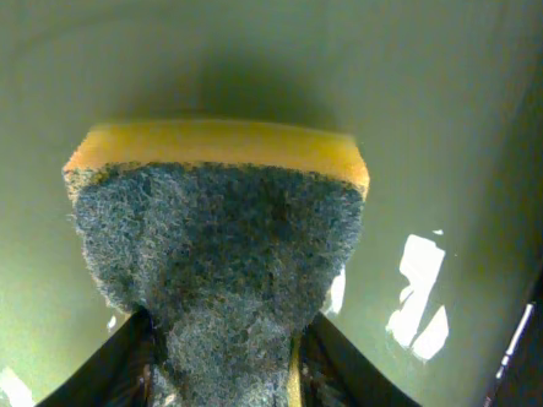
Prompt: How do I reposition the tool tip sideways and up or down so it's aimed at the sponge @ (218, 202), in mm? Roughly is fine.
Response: left by 1 mm and up by 39 mm

